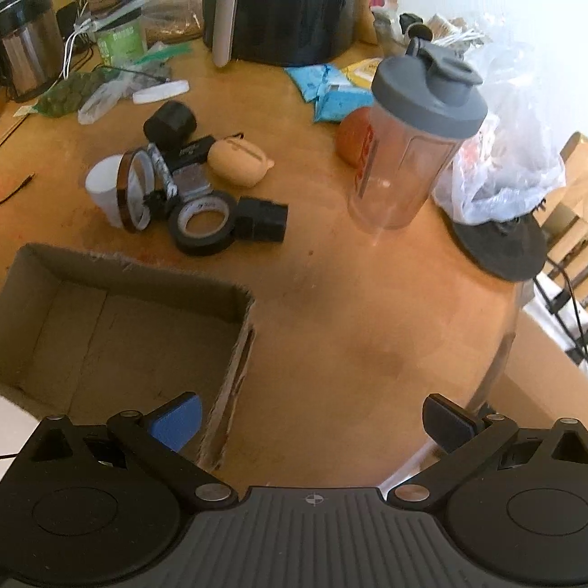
Q: To check whether a tray fits between them, you run a ruler from the black adapter block at pixel (262, 220) toward the white-lidded jar. Which way in the picture does it point, left or right?
[A] left [B] right
A: [A] left
Q: To narrow the gap between the black adapter block at pixel (262, 220) and the white-lidded jar by nudging only the white-lidded jar, which side of the white-lidded jar do you touch, left or right, in the camera's view?
[A] right [B] left
A: [B] left
Q: Which side edge of the image is the shaker bottle at pixel (413, 145) not nearer to than the black cylinder at pixel (170, 121), right or left?
[A] right [B] left
A: [B] left
